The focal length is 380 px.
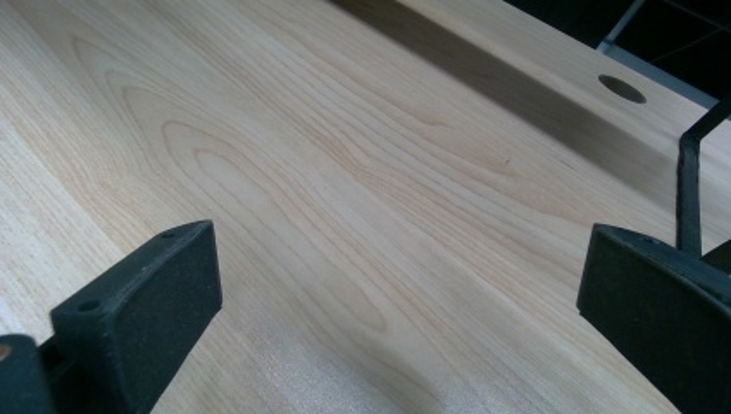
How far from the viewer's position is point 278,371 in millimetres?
150

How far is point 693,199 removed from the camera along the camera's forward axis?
317 millimetres

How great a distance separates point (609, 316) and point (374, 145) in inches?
7.89

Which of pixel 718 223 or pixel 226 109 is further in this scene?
pixel 718 223

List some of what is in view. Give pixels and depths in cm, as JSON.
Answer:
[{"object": "leg", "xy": [690, 190], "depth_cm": 32.6}]

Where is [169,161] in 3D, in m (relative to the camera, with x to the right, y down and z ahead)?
(-0.110, -0.026, 0.210)

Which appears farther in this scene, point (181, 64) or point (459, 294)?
point (181, 64)

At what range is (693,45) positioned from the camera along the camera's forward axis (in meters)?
1.133

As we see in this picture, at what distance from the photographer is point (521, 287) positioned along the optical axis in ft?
0.701

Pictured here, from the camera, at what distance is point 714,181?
1.168 ft

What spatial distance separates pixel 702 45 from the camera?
1.121m

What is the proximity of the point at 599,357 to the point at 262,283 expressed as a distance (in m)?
0.177

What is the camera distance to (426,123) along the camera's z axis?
0.991 feet

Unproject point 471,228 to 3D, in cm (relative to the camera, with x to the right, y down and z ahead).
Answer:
(6.7, 1.4, 23.5)

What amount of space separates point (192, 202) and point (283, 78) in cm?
14.2

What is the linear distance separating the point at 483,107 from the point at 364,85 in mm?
113

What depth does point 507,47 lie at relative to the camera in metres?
0.469
